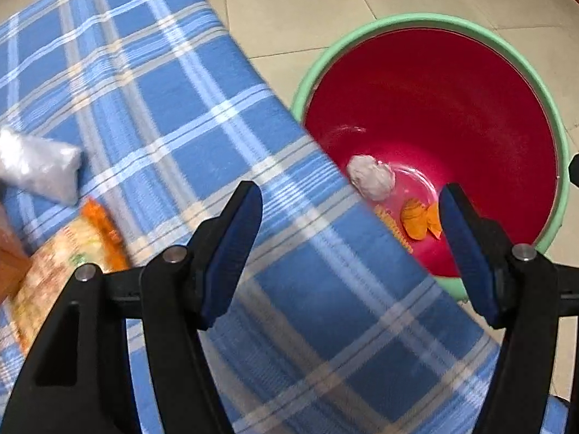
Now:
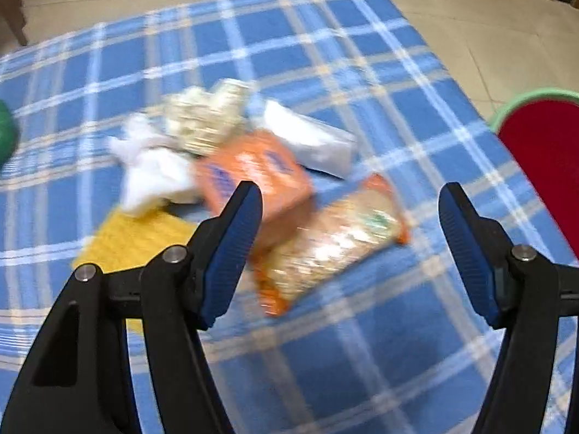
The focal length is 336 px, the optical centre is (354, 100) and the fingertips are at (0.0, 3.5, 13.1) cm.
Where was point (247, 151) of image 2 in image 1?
out of view
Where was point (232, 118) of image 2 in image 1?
out of view
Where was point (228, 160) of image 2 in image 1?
out of view
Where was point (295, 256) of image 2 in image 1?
[26, 307]
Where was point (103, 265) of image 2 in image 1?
out of view
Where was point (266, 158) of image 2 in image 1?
out of view
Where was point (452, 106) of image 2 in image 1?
[216, 75]
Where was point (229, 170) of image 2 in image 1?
out of view
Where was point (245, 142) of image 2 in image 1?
out of view
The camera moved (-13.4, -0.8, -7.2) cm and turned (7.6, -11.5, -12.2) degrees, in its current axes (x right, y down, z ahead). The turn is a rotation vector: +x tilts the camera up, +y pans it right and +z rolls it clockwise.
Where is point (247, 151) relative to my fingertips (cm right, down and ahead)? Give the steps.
In image 1: out of view, so can't triangulate
Estimated depth ≈ 16.4 cm
Right of the camera ≈ -5.4 cm
Down from the camera ≈ 2.6 cm
Offset = (right, down, depth) − fingertips = (-5.4, 2.6, 16.4) − (0.0, 3.5, 13.1) = (-5.4, -0.9, 3.3) cm
Between the fingers? no
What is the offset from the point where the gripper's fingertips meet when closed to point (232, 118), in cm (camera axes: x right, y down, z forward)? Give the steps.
In image 1: out of view, so can't triangulate
Estimated depth ≈ 19.0 cm
Right of the camera ≈ -7.2 cm
Down from the camera ≈ 1.0 cm
Offset = (right, down, depth) − fingertips = (-7.2, 1.0, 19.0) − (0.0, 3.5, 13.1) = (-7.2, -2.5, 5.9) cm
Between the fingers? no
